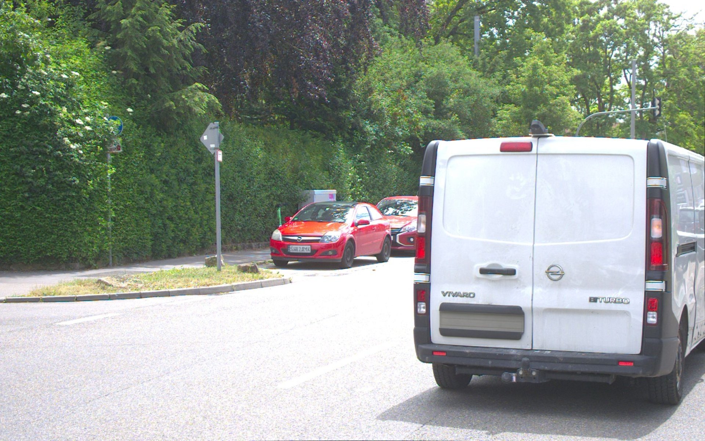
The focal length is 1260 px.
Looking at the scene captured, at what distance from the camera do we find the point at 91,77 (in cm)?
2535

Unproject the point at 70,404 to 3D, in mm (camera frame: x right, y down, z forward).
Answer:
(-2068, 1383, 9293)

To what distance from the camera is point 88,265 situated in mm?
24679

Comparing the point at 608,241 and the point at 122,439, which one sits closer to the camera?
the point at 122,439

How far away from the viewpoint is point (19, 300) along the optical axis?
18926mm

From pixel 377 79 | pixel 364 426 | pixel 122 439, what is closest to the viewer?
pixel 122 439

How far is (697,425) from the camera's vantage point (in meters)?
8.60

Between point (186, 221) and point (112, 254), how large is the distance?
10.3ft

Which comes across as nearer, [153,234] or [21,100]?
[21,100]

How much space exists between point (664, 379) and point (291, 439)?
2523 millimetres

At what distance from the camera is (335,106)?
131ft

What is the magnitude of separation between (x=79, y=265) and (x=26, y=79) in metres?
3.71

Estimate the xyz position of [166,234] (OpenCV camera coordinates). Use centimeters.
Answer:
(-403, 40, 2763)

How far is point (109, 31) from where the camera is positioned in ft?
108

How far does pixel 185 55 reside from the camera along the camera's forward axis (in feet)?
90.9

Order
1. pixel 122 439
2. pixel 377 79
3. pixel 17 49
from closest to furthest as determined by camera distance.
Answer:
pixel 122 439 < pixel 17 49 < pixel 377 79

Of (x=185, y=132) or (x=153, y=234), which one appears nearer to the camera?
(x=153, y=234)

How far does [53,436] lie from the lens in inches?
316

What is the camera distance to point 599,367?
8453mm

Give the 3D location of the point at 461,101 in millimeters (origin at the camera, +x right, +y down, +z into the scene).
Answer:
(4045, -4134, 45589)

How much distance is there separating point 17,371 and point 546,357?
16.9ft

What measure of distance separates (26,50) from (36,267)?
4.13 metres

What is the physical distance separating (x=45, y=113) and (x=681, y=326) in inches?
701
